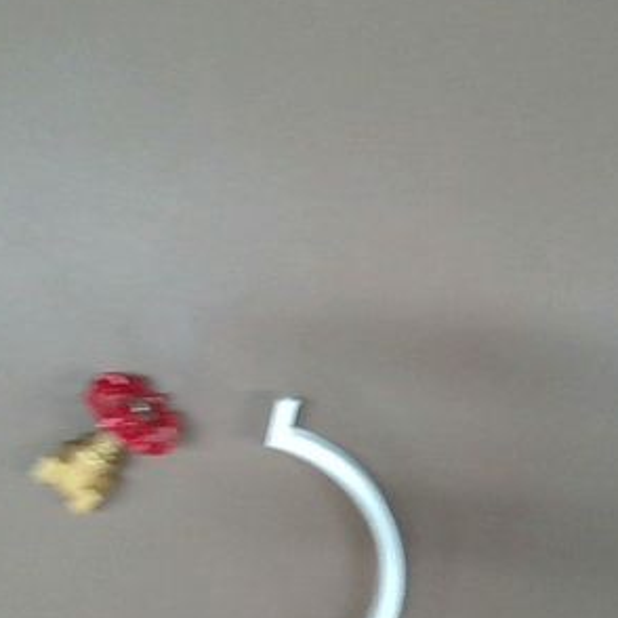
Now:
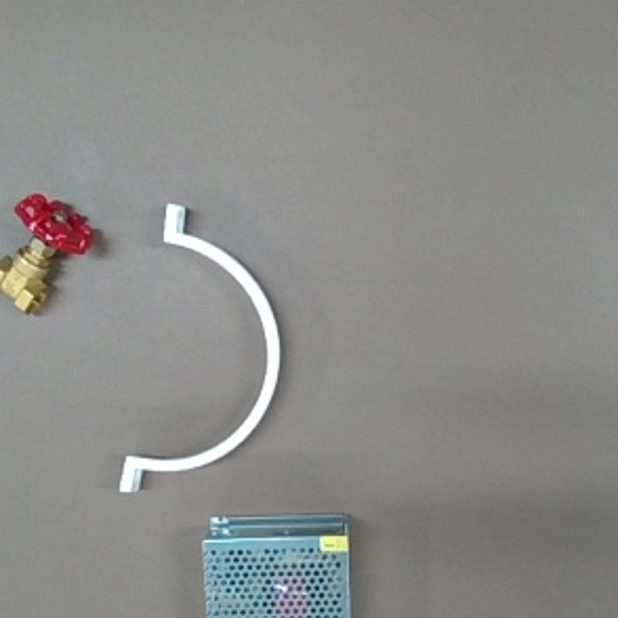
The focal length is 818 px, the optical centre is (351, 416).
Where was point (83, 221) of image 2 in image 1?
[163, 402]
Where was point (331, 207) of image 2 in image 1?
[476, 405]
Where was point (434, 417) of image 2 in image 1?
out of view
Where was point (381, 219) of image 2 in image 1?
[535, 424]
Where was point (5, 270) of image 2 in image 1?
[62, 463]
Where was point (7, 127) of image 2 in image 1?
[75, 275]
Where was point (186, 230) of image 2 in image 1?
[296, 425]
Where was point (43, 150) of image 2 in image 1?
[119, 307]
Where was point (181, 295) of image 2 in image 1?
[280, 499]
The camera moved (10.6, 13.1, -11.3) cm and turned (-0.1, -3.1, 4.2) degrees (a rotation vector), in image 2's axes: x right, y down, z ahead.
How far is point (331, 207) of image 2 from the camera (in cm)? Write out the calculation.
Same point in image 1: (476, 405)
Lens distortion: small
Corrected for the turn = (476, 405) rotated by (0.1, 3.1, -4.2) degrees = (520, 393)
Parallax in x = 520 - 331 = 189 px
Pixels from centre = 520 - 351 = 169 px
Depth = (focal length · move right - pixels from centre · move ahead) / parallax = (818 · 10.6 - 169 · (-11.3)) / 189 = (8670.8 - (-1909.7)) / 189 = 10580.5 / 189 = 56.0 cm
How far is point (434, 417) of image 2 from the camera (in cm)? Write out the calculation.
Same point in image 1: out of view, so can't triangulate
Depth ≈ 57.9 cm
